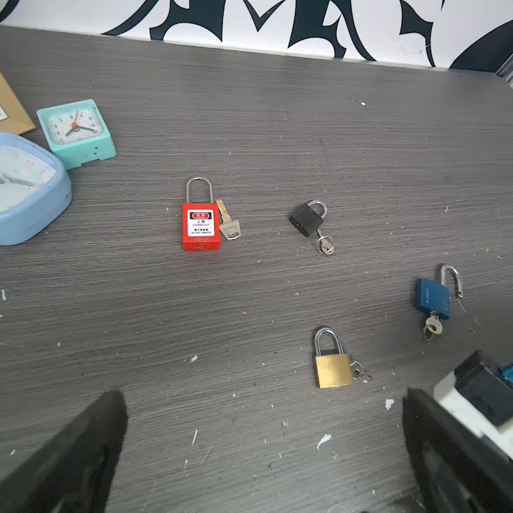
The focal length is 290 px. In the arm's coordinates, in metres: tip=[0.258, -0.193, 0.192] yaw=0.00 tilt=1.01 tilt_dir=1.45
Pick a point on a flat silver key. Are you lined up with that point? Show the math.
Flat silver key: at (228, 222)
Going straight down, the gripper lands at: (216, 420)
Offset right in the picture ≈ -0.002 m
Offset up in the picture ≈ 0.186 m
Picture right, in the arm's axes = (cos(yaw), sin(yaw)) = (cos(0.00), sin(0.00)) = (1.000, 0.000)
Picture up, in the arm's axes = (-sin(yaw), cos(yaw)) = (0.000, 1.000)
Move = offset right · picture right + offset up · picture up = -0.002 · (1.000, 0.000) + 0.186 · (0.000, 1.000) = (-0.002, 0.186) m
Goal = tip + move = (0.258, -0.193) + (-0.002, 0.186) = (0.256, -0.007) m
Length of the move = √((-0.002)² + 0.186²) = 0.186 m
Lined up (within 0.02 m)? 0.186 ≥ 0.02, so no
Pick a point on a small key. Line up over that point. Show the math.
Small key: at (430, 329)
Going straight down, the gripper lands at: (216, 420)
Offset right in the picture ≈ 0.229 m
Offset up in the picture ≈ 0.082 m
Picture right, in the arm's axes = (cos(yaw), sin(yaw)) = (cos(0.00), sin(0.00)) = (1.000, 0.000)
Picture up, in the arm's axes = (-sin(yaw), cos(yaw)) = (0.000, 1.000)
Move = offset right · picture right + offset up · picture up = 0.229 · (1.000, 0.000) + 0.082 · (0.000, 1.000) = (0.229, 0.082) m
Goal = tip + move = (0.258, -0.193) + (0.229, 0.082) = (0.487, -0.111) m
Length of the move = √(0.229² + 0.082²) = 0.243 m
Lined up before the move (within 0.02 m)? 0.243 ≥ 0.02, so no
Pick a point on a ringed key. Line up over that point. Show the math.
Ringed key: at (323, 244)
Going straight down, the gripper lands at: (216, 420)
Offset right in the picture ≈ 0.114 m
Offset up in the picture ≈ 0.171 m
Picture right, in the arm's axes = (cos(yaw), sin(yaw)) = (cos(0.00), sin(0.00)) = (1.000, 0.000)
Picture up, in the arm's axes = (-sin(yaw), cos(yaw)) = (0.000, 1.000)
Move = offset right · picture right + offset up · picture up = 0.114 · (1.000, 0.000) + 0.171 · (0.000, 1.000) = (0.114, 0.171) m
Goal = tip + move = (0.258, -0.193) + (0.114, 0.171) = (0.372, -0.022) m
Length of the move = √(0.114² + 0.171²) = 0.206 m
Lined up before the move (within 0.02 m)? 0.206 ≥ 0.02, so no
